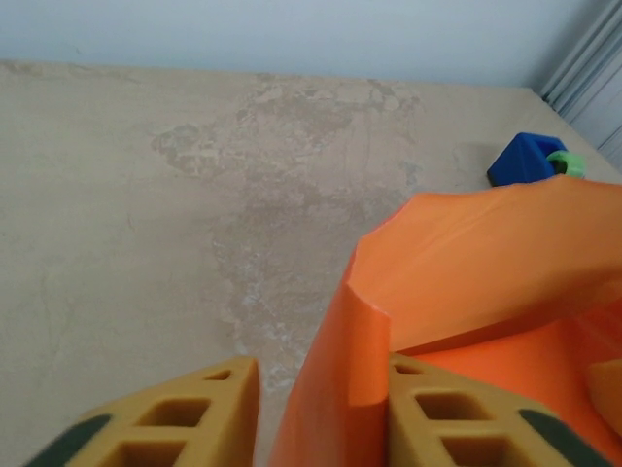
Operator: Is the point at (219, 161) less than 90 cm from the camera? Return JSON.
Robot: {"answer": true}
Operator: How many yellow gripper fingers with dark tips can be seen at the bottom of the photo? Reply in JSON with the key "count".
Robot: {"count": 2}
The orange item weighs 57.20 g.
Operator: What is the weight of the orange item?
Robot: The orange item weighs 57.20 g.
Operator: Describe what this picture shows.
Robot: Two yellow gripper fingers are at the edge of a bright orange, thin-walled item on a worn beige surface, with a small blue and green object behind it and a pale wall at the back.
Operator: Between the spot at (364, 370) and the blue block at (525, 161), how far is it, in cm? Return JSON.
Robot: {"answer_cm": 43.9}
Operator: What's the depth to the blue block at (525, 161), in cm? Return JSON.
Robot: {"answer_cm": 42.2}
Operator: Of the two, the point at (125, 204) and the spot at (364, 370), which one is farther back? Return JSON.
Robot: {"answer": "point at (125, 204)"}
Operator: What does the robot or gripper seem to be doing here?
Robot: It seems to be gripping or handling the edge of an orange, open, flexible item.
